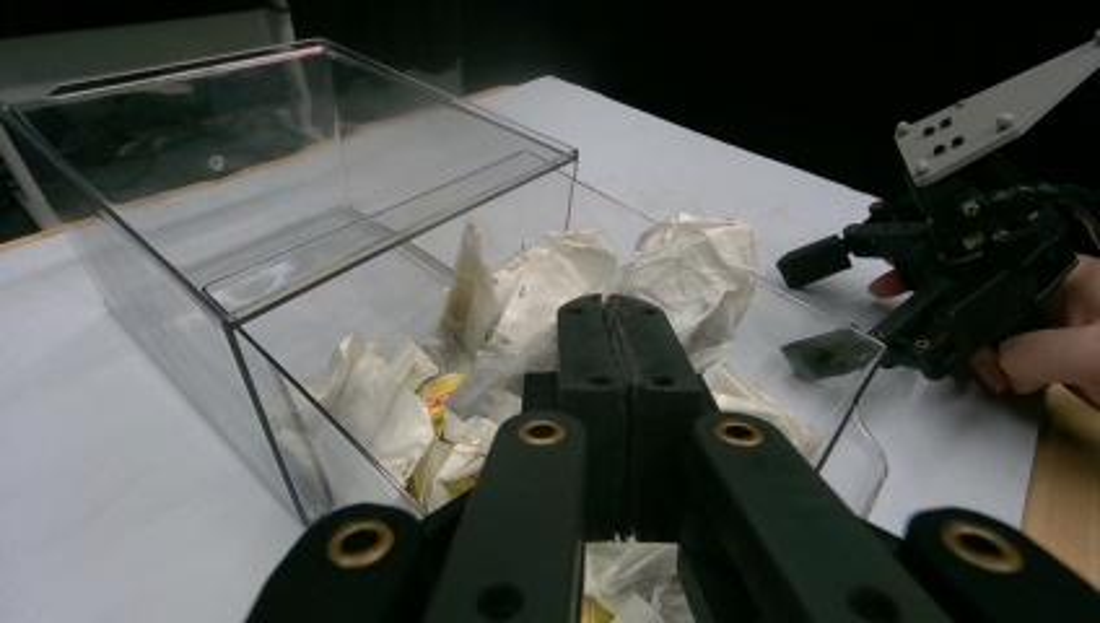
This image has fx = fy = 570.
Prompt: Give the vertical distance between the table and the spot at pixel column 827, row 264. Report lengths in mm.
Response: approximately 25 mm

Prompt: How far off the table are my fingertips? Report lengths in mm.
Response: approximately 138 mm

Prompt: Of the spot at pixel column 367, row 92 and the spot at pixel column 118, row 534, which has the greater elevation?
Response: the spot at pixel column 367, row 92

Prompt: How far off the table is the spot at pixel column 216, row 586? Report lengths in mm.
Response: approximately 0 mm

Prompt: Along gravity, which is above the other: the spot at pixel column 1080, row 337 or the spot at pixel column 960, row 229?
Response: the spot at pixel column 960, row 229

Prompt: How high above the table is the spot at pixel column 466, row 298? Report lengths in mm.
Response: approximately 66 mm

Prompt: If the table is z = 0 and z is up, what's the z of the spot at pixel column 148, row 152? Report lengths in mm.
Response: approximately 76 mm

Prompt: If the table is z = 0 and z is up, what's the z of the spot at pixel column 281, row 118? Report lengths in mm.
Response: approximately 76 mm

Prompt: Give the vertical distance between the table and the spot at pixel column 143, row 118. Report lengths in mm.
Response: approximately 93 mm

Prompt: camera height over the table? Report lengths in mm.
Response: approximately 218 mm

